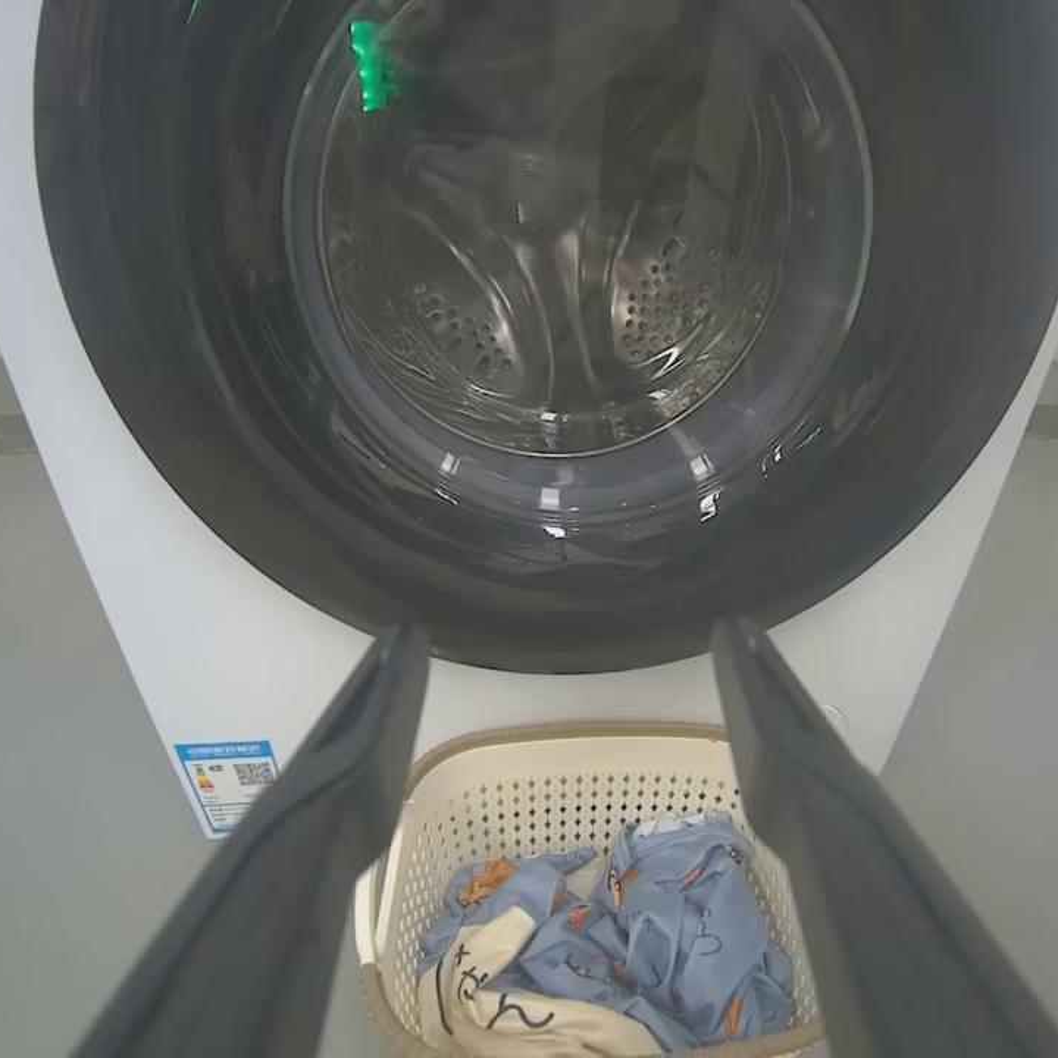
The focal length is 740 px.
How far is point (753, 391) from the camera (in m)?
0.445
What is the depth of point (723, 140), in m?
0.380
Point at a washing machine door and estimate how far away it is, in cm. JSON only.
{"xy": [135, 368], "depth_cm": 34.0}
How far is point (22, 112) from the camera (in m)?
0.301
